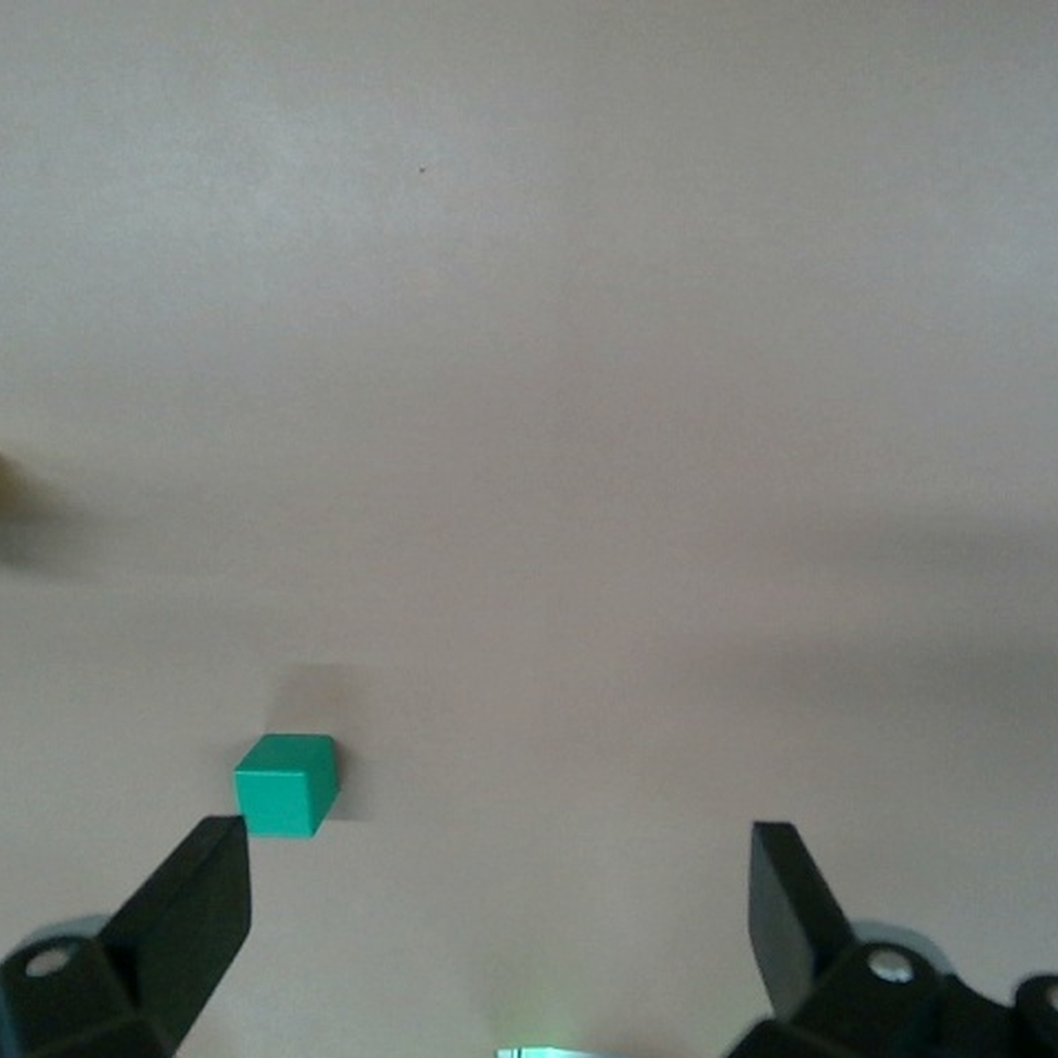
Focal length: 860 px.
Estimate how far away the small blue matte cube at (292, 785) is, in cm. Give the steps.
Physical size ≈ 6.6 cm
Opposite edges: (236, 785), (338, 785)
Size in the image = 338 - 236 = 102 px
Depth = focal length · physical size / size in the image = 860 · 6.6 / 102 = 55.6 cm
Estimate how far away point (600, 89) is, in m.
0.47
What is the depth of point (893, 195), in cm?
47.7
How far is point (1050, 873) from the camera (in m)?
0.58
